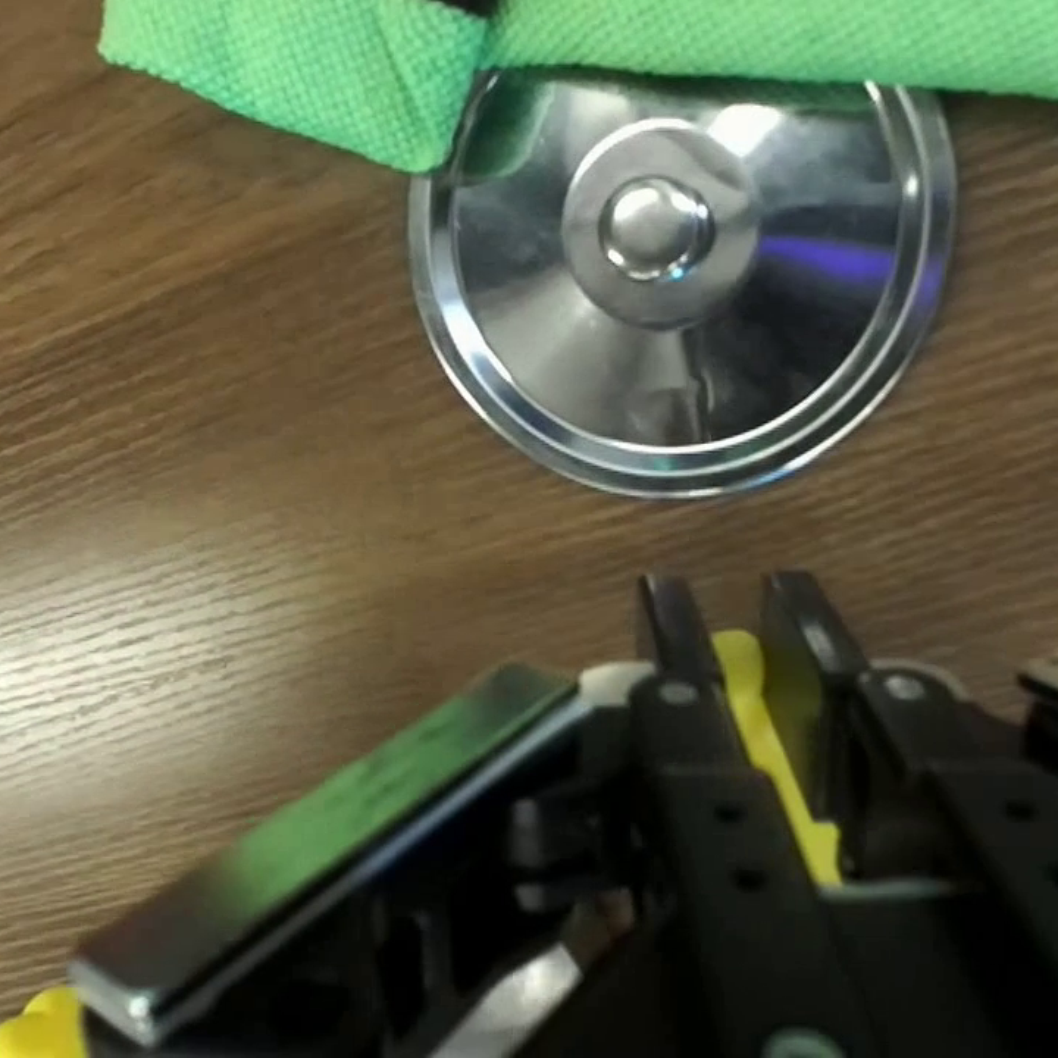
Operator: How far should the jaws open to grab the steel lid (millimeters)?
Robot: roughly 96 millimeters
